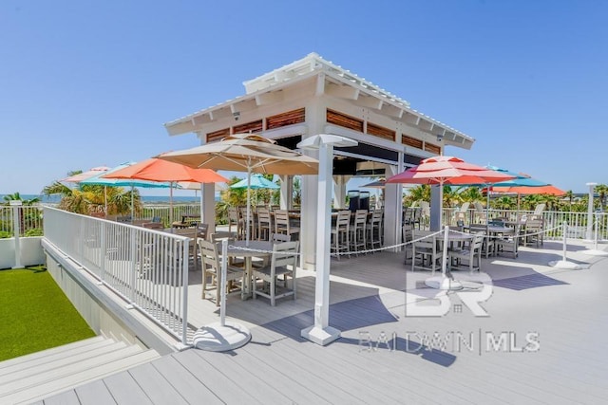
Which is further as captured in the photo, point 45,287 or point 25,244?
point 25,244

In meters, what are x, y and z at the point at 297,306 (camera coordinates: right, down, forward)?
(-0.09, 1.45, 4.12)

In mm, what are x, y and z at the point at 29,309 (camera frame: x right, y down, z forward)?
(-5820, 2280, 6309)

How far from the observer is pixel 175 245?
2883 mm

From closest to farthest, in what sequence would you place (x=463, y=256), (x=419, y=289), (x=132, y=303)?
(x=132, y=303) → (x=419, y=289) → (x=463, y=256)

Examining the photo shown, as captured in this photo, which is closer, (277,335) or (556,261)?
(277,335)

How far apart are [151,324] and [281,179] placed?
7.89m

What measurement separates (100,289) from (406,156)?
8052 mm

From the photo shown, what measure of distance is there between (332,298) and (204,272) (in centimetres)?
192

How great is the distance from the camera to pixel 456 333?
3369 mm

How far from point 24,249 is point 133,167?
7.53 metres

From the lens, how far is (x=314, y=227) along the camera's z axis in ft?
20.7

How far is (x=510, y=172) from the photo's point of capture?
8164 mm

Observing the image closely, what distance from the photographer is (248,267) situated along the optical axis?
4355mm

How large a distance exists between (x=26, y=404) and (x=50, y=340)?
3.69m

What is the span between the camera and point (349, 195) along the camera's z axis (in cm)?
1254

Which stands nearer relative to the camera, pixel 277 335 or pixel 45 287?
pixel 277 335

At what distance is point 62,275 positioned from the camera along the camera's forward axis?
24.9 feet

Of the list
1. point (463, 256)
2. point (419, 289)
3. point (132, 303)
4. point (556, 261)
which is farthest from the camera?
point (556, 261)

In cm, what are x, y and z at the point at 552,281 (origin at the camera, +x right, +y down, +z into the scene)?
(476, 151, 570)

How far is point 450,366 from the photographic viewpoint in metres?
2.67

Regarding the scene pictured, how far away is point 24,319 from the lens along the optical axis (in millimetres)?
5777

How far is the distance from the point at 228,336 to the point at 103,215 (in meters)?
8.80
